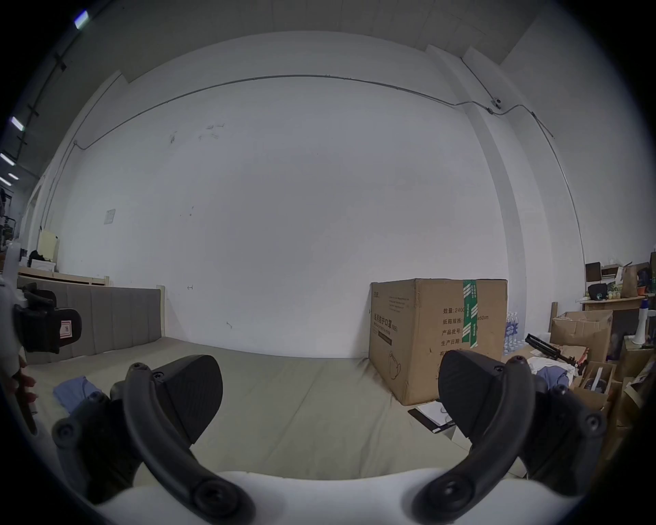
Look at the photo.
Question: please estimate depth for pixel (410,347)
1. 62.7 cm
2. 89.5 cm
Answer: 1

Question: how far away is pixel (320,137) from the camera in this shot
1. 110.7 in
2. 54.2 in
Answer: 2

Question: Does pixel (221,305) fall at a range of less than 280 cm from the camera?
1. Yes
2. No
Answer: 1

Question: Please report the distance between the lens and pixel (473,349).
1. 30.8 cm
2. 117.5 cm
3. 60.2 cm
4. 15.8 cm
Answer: 3

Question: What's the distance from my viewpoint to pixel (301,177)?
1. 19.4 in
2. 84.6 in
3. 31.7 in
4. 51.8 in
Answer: 4

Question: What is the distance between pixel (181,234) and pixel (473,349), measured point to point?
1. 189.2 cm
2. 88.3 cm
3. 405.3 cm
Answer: 1

